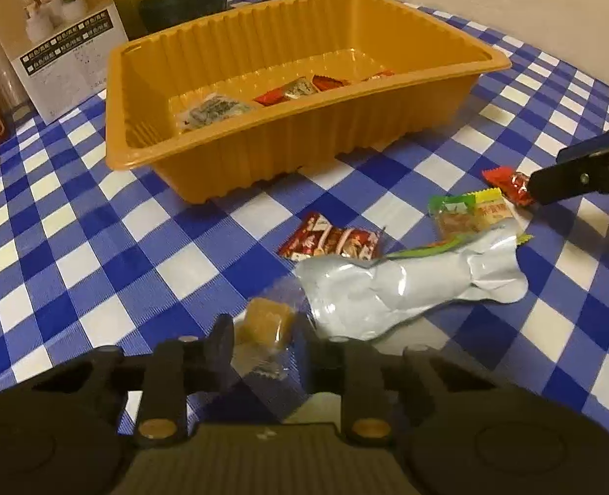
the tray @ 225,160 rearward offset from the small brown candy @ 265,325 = 5.3 cm
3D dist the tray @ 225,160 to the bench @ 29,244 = 16.5 cm
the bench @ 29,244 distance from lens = 21.3 cm
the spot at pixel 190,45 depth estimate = 29.5 cm
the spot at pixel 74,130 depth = 30.6 cm
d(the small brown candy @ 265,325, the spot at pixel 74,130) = 31.0 cm
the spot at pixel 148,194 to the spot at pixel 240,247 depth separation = 3.3 cm
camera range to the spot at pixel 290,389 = 15.5 cm
